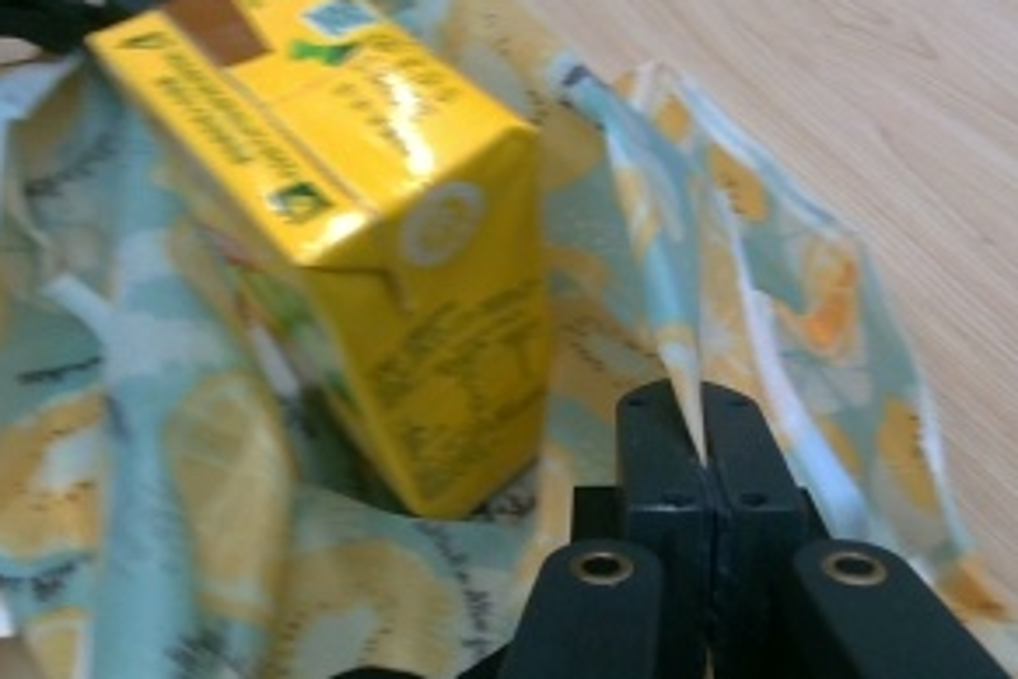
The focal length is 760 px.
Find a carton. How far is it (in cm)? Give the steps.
Position in the image: (383, 222)
Edges: (293, 264), (513, 115)
Size in pixels = sqrt((513 - 293)^2 + (264 - 115)^2) = 266 px
Physical size: about 3.8 cm
Depth = focal length * physical size / size in pixels = 760 * 3.8 / 266 = 10.9 cm
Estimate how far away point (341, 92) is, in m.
0.113
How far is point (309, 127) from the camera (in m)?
0.109
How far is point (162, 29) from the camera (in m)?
0.120
